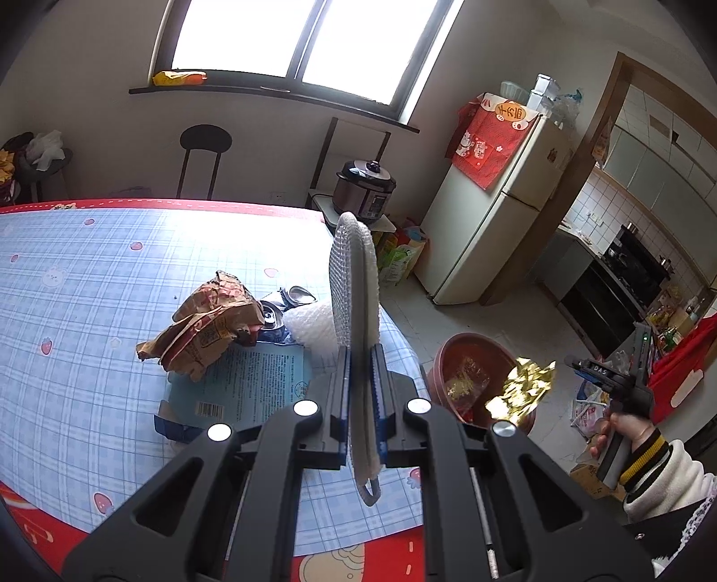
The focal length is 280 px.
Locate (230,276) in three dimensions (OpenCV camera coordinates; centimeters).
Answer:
(-15.5, -1.2, 30.8)

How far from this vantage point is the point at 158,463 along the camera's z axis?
0.606 feet

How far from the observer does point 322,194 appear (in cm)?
151.6

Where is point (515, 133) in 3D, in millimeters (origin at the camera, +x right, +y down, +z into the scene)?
(831, -816, 1127)

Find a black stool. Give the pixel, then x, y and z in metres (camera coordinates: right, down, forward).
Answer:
(206, 139), at (-0.630, -0.613, 0.895)

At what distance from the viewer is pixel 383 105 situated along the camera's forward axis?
4.658 ft

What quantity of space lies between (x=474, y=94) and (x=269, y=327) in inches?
72.76

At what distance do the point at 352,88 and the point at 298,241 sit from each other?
4.235 ft

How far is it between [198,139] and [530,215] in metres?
1.851

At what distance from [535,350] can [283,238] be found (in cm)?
213.3

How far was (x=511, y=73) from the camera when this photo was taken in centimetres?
123.5

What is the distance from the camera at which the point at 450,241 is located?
5.358 feet

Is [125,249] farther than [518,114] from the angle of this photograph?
No

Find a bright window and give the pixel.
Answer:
(287, 40)

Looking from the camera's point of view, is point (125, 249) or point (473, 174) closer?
point (125, 249)

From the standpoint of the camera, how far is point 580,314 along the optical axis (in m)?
2.374

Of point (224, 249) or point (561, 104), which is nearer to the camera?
point (224, 249)

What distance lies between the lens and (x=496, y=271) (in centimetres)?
179.5

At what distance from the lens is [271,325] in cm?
33.8
